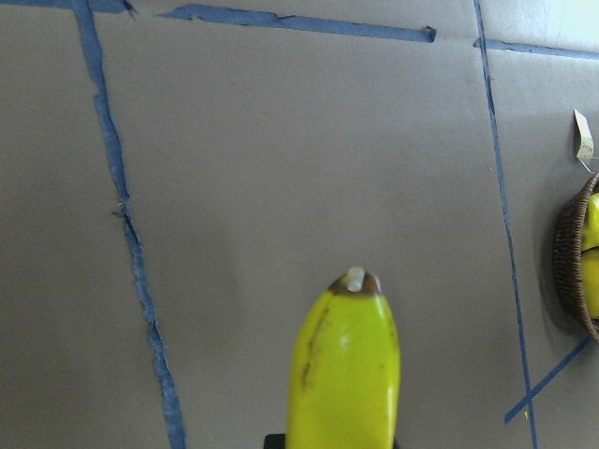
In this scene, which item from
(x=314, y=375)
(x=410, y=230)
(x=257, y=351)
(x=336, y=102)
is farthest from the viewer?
(x=410, y=230)

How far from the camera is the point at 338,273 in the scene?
1.062ft

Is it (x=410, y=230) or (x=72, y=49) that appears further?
(x=410, y=230)

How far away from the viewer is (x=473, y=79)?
44.3cm

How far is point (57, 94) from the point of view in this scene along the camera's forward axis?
213 mm

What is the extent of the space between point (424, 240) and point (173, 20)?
0.866 ft

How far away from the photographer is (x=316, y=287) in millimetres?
310

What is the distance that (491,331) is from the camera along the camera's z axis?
451 millimetres

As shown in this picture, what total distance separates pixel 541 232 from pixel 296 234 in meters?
0.372

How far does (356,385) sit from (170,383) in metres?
0.158

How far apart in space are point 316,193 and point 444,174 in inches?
6.21

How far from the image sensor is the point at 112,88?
22.9 centimetres

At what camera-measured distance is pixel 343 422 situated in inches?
4.64

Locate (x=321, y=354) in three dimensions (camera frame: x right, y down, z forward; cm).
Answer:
(0.6, 3.6, 12.3)

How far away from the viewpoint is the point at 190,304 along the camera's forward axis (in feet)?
0.829

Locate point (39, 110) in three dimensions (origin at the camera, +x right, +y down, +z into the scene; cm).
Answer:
(-12.5, -5.6, 20.8)

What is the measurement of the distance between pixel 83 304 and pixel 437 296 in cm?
29.6

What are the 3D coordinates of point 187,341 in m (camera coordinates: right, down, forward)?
(-0.065, 0.066, 0.251)

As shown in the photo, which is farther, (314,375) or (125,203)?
(125,203)

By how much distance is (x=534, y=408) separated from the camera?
0.502 metres

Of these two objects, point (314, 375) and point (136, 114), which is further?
point (136, 114)

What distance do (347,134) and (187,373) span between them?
0.666ft

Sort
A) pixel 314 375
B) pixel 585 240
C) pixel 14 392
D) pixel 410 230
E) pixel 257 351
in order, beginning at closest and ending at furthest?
pixel 314 375 < pixel 14 392 < pixel 257 351 < pixel 410 230 < pixel 585 240
